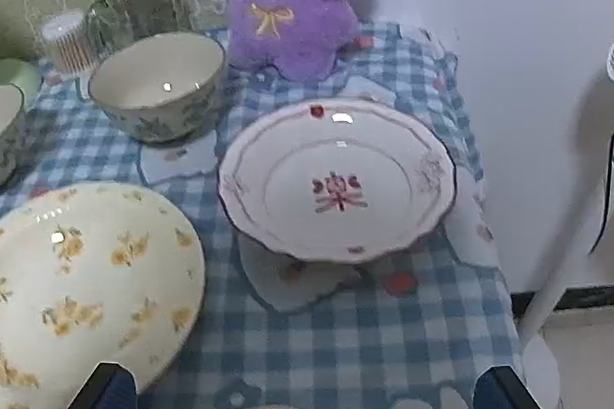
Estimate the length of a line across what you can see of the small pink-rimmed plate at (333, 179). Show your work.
Real size ≈ 17.4 cm
Edges: (219, 174), (454, 186)
Apparent size = √((454 − 219)² + (186 − 174)²) = 235 px
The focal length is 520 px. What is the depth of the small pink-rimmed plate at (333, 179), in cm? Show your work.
Distance = focal length × real size ÷ apparent size = 520 × 17.4 ÷ 235 = 38.5 cm
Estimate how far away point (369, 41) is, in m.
0.558
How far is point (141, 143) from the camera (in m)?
0.475
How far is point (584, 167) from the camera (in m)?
0.768
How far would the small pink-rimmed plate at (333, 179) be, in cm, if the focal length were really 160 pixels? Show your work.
Distance = focal length × real size ÷ apparent size = 160 × 17.4 ÷ 235 = 11.8 cm
